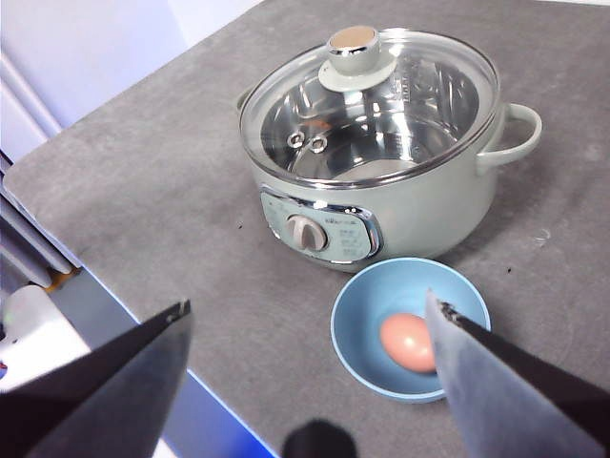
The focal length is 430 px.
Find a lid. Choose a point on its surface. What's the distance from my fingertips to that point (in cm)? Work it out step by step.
Where the fingertips would meet: at (312, 310), depth ≈ 13.4 cm
Lid: at (374, 107), depth ≈ 47.5 cm
Forward = object depth − fingertip depth = 47.5 − 13.4 = 34.1 cm
Right of the fingertips ≈ 6.8 cm
Down from the fingertips ≈ -15.9 cm
Straight-line distance = √(forward² + right² + down²) = √(34.1² + 6.8² + (-15.9)²) = 38.2 cm
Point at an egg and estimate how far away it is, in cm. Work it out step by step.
Pixel: (403, 331)
Edge pixels: (398, 312), (413, 370)
Apparent size = √((413 − 398)² + (370 − 312)²) = 60 px
Physical size ≈ 4.7 cm
Depth = focal length × physical size ÷ apparent size = 430 × 4.7 ÷ 60 = 33.7 cm
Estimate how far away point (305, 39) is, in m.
0.810
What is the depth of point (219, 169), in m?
0.607
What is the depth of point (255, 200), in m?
0.547
